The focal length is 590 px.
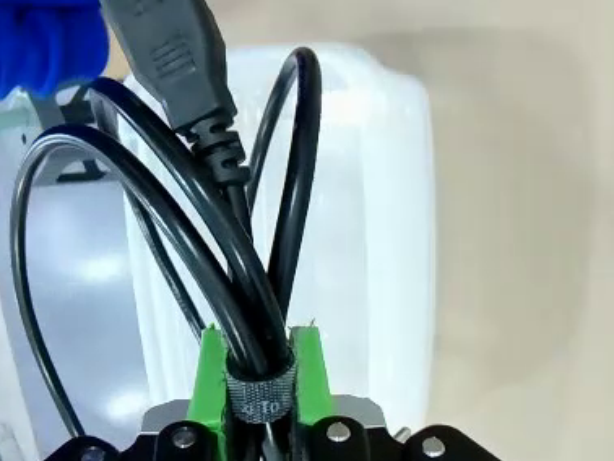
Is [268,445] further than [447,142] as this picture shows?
No

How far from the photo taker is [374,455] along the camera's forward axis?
10.8 cm

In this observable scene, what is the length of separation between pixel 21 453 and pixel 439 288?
4185 millimetres

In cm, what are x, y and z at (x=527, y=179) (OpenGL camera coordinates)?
(14.2, 3.2, -36.0)

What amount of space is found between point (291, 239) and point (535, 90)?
0.262 meters

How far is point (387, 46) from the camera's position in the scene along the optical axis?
39.5cm

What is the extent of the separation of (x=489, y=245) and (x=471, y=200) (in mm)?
33

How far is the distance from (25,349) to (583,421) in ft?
10.861

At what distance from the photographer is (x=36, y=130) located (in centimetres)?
160.8

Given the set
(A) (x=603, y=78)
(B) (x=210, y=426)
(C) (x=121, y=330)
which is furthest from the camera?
(C) (x=121, y=330)

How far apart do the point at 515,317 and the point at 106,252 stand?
2.116 metres

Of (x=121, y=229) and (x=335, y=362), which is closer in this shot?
(x=335, y=362)

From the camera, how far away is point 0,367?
3432 millimetres

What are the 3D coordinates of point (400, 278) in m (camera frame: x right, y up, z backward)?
(0.054, -0.028, -0.338)

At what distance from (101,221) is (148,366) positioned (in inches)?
75.53

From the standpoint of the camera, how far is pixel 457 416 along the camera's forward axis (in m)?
0.430

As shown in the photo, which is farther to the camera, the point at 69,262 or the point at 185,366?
the point at 69,262

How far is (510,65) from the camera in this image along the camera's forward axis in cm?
34.8

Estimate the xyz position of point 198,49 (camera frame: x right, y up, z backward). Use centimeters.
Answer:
(-2.2, 3.7, -11.6)

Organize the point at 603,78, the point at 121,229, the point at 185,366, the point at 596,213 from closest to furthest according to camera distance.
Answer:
the point at 603,78, the point at 596,213, the point at 185,366, the point at 121,229

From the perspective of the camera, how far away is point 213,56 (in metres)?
0.117

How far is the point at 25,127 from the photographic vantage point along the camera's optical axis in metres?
1.637

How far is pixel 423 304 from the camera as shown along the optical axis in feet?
1.303
